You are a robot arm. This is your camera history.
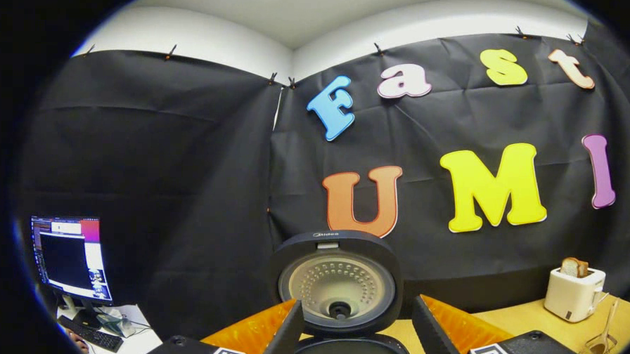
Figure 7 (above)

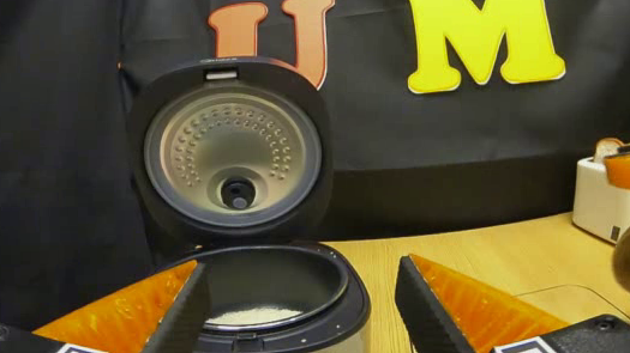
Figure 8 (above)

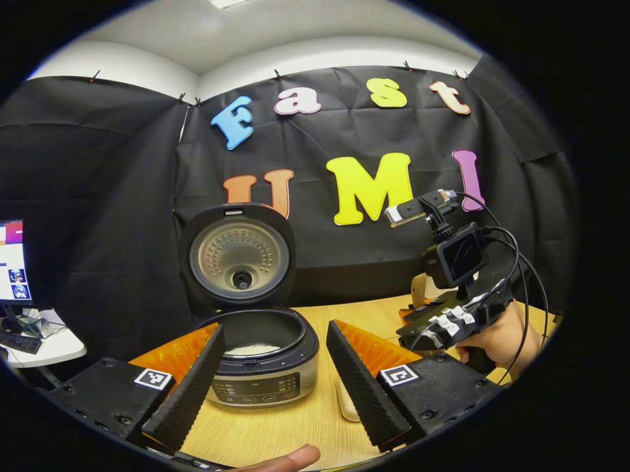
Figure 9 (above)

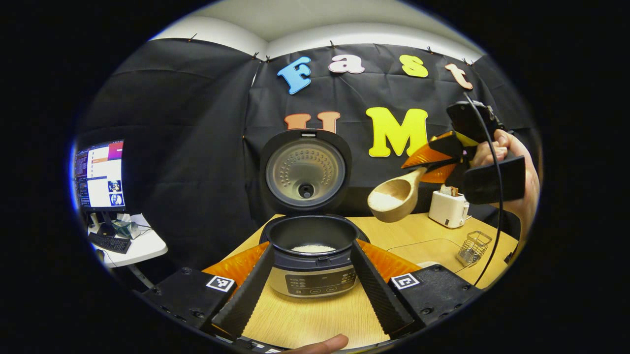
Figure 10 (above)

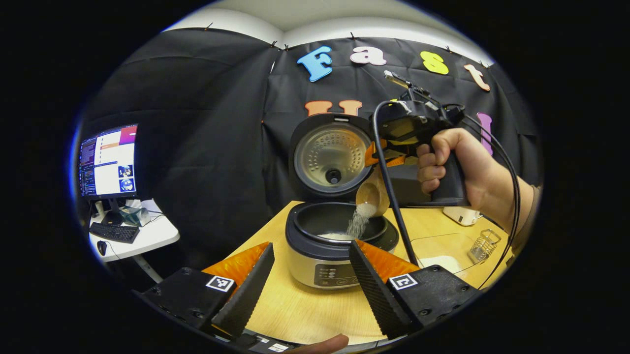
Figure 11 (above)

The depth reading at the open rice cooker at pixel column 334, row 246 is 203 mm.
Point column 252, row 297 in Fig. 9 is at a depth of 379 mm.
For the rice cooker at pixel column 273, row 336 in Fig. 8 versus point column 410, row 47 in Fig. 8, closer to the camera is the rice cooker at pixel column 273, row 336 in Fig. 8.
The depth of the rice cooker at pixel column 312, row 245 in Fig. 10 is 396 mm.
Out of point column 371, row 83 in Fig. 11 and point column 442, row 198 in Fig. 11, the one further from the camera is point column 371, row 83 in Fig. 11.
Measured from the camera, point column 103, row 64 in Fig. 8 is 831 mm away.
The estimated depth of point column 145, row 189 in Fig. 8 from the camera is 386 mm.
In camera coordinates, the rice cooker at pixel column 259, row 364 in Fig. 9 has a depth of 193 mm.
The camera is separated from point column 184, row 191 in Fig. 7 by 765 mm.
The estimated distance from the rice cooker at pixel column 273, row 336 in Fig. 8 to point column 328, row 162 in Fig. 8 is 217 mm.
